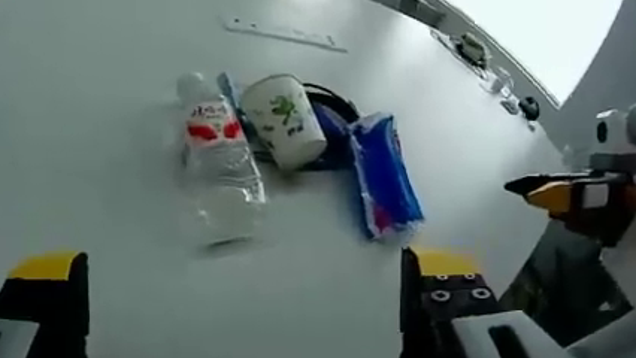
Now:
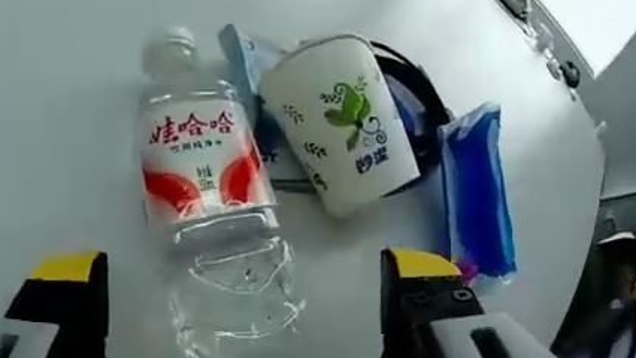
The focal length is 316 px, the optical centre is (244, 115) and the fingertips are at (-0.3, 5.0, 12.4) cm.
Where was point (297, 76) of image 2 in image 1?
[258, 94]
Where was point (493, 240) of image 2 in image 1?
[397, 197]
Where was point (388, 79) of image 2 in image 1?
[318, 103]
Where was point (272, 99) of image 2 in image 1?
[246, 107]
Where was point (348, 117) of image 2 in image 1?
[283, 110]
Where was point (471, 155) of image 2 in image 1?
[372, 142]
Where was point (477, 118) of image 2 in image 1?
[374, 121]
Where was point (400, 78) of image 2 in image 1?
[330, 105]
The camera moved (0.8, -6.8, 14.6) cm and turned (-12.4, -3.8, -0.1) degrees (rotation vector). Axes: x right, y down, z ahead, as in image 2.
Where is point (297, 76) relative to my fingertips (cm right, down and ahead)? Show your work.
Same point in image 1: (258, 94)
Lens distortion: small
Without the rotation = (258, 94) rotated by (12.4, 3.8, 0.1) degrees = (280, 23)
Shift in y = 23 - 76 = -53 px
Pixels from centre = 23 - 115 = -92 px
Depth = (focal length · move down - pixels from centre · move ahead) / shift = (316 · (-6.8) - (-92) · 14.6) / (-53) = (-2148.8 - (-1343.2)) / (-53) = -805.6 / (-53) = 15.2 cm
Right of the camera = (x - centre x) · depth / focal length = (297 - 244) · 15.2 / 316 = 2.5 cm
Down from the camera = (y - centre y) · depth / focal length = (76 - 115) · 15.2 / 316 = -1.9 cm
From the fingertips = (right, down, depth) - fingertips = (2.5, -1.9, 15.2) - (-0.3, 5.0, 12.4) = (2.8, -6.9, 2.8) cm
If I closed now, would that point be between the fingertips? no
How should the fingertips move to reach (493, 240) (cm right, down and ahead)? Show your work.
Same point in image 1: (397, 197)
Lens distortion: too large to triangulate
Depth ≈ 16.0 cm
Right of the camera ≈ 17.8 cm
Down from the camera ≈ 9.0 cm
From the fingertips = (right, down, depth) - fingertips = (17.8, 9.0, 16.0) - (-0.3, 5.0, 12.4) = (18.1, 4.0, 3.6) cm
If I closed now, would that point be between the fingertips? no
